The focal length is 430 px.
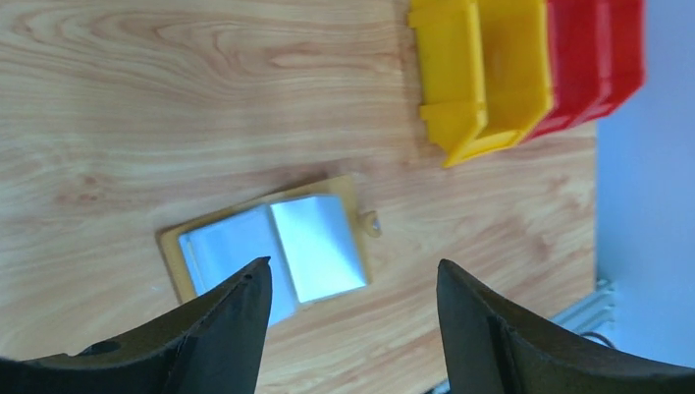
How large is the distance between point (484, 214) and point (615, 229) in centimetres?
35.9

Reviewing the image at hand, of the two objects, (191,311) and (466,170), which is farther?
(466,170)

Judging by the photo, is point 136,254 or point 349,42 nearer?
point 136,254

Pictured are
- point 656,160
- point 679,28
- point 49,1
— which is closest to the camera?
point 49,1

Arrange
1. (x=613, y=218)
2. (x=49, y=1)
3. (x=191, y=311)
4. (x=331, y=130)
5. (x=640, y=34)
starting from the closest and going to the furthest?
(x=191, y=311)
(x=49, y=1)
(x=331, y=130)
(x=640, y=34)
(x=613, y=218)

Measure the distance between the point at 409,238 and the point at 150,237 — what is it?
250mm

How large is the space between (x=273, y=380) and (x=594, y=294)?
23.36 inches

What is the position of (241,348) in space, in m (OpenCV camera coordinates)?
(-0.027, 0.038, 0.106)

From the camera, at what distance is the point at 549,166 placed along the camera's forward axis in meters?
0.591

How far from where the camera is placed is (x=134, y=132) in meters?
0.289

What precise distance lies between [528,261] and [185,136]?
18.65 inches

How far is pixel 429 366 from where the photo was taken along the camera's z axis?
473 millimetres

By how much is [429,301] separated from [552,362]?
0.419 m

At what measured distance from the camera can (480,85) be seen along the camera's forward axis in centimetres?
37.2

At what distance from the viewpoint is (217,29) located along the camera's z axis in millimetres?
317

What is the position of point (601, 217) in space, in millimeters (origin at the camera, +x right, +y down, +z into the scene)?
(446, 36, 730)

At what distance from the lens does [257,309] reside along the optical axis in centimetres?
12.2

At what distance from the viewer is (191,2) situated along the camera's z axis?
306 millimetres

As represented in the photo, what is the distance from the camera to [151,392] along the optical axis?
0.197 feet

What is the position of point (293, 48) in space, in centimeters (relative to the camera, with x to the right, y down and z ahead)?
(-4.4, -12.1, 35.2)

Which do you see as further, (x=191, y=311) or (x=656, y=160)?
(x=656, y=160)

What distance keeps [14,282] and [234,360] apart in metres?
0.233

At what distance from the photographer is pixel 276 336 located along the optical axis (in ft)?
1.179
